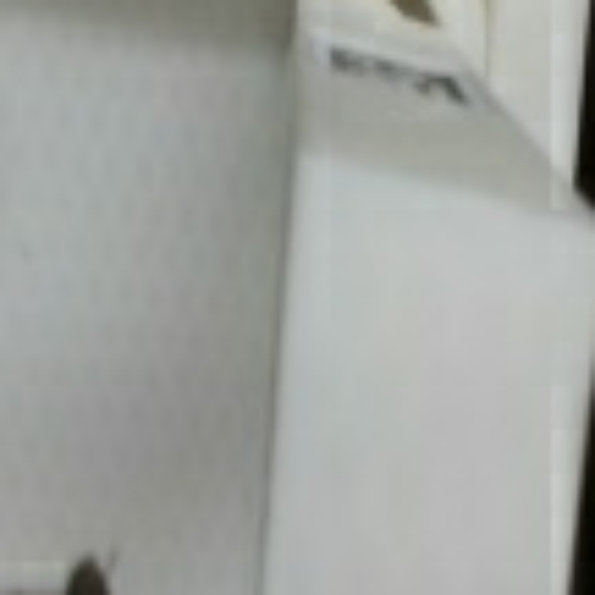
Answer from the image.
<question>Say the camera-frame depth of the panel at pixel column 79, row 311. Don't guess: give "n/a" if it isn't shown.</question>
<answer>approx. 21.4 cm</answer>
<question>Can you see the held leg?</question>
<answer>no</answer>
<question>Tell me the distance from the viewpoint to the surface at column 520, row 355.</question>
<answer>approx. 8.5 cm</answer>
